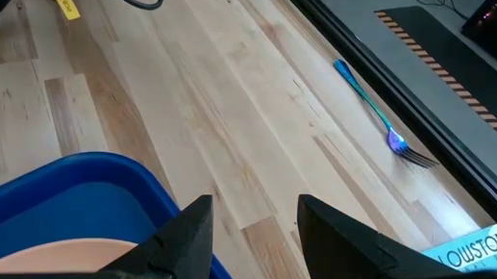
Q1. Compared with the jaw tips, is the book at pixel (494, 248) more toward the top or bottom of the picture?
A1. bottom

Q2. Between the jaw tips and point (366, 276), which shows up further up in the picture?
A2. the jaw tips

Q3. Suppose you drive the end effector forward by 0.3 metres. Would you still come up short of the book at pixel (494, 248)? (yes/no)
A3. no

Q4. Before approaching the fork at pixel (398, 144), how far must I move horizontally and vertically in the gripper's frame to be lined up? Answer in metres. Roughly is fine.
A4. right: 0.20 metres and down: 0.07 metres

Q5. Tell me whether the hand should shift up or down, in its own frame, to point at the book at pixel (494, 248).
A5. down

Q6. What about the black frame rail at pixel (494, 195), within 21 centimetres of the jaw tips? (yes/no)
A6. no

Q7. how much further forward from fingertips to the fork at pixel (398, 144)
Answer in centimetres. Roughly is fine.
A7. 27 centimetres

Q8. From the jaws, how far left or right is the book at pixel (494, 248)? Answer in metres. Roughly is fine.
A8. right: 0.26 metres

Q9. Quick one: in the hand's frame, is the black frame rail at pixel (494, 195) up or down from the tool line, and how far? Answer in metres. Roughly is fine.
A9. down: 0.11 metres

